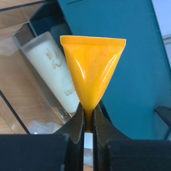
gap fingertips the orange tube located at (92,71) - 4.9 centimeters
